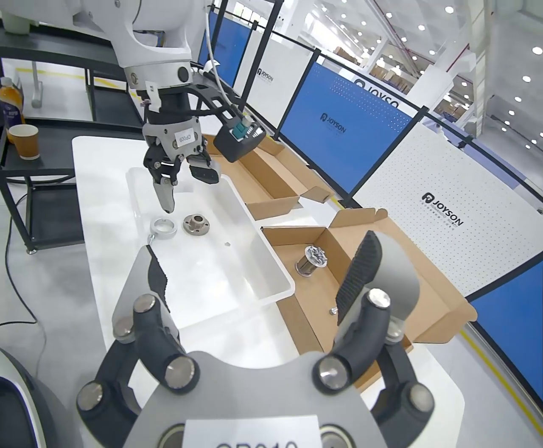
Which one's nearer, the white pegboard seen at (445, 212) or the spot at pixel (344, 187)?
The white pegboard seen at (445, 212)
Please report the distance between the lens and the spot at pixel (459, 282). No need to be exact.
1.6 metres
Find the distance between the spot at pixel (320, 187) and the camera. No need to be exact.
0.6 metres
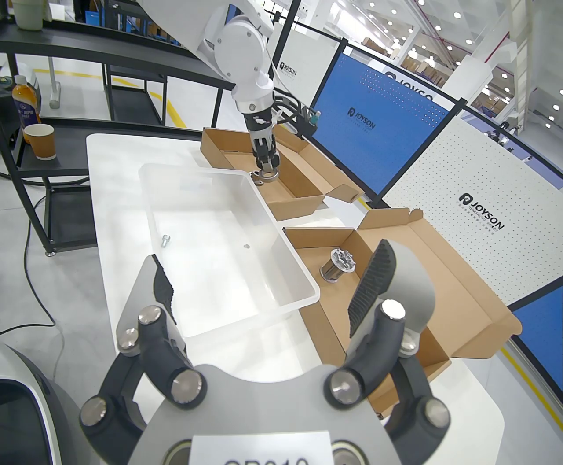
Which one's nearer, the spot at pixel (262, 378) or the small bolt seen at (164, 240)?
The spot at pixel (262, 378)
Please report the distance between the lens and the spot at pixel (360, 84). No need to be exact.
2.1 metres
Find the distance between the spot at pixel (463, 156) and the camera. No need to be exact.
1.6 metres
